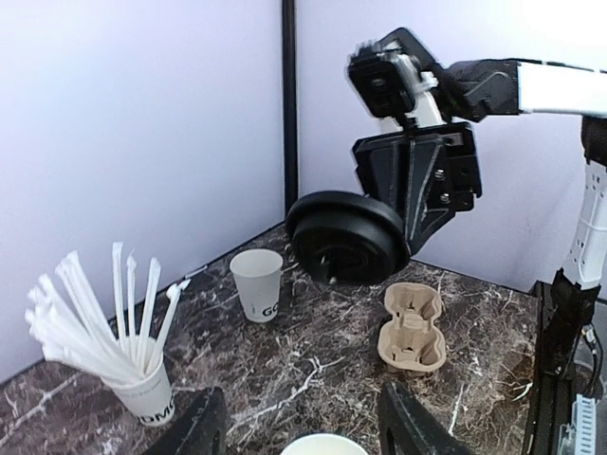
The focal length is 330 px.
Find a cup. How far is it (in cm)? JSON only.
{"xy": [256, 267], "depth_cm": 53.4}
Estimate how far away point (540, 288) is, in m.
0.60
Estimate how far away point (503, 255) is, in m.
0.67
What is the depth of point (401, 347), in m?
0.49
